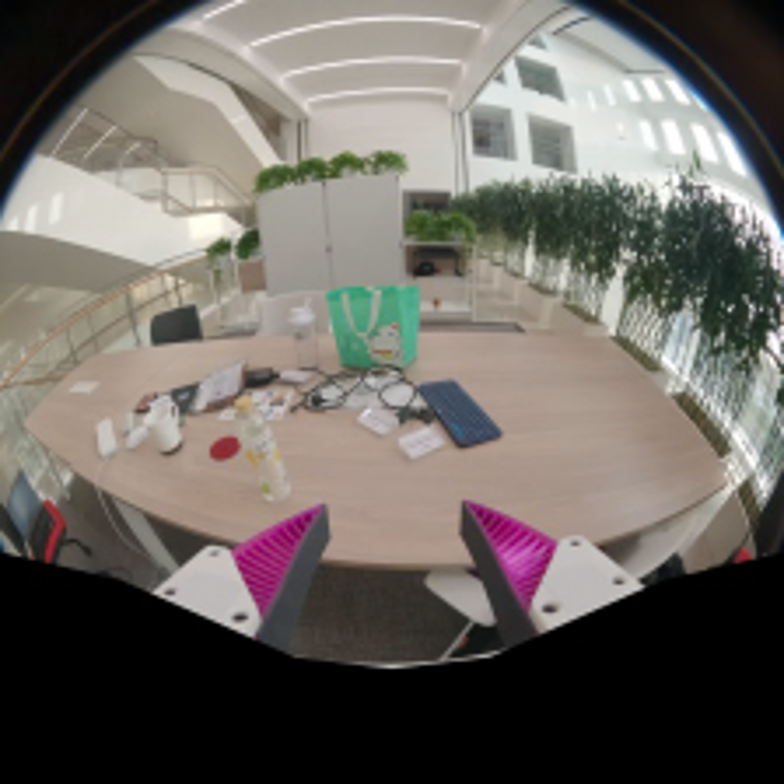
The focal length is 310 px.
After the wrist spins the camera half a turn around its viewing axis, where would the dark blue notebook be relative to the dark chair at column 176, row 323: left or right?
left

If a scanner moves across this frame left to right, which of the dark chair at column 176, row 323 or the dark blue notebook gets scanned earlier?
the dark chair

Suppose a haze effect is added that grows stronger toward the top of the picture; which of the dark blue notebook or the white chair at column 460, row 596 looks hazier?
the dark blue notebook

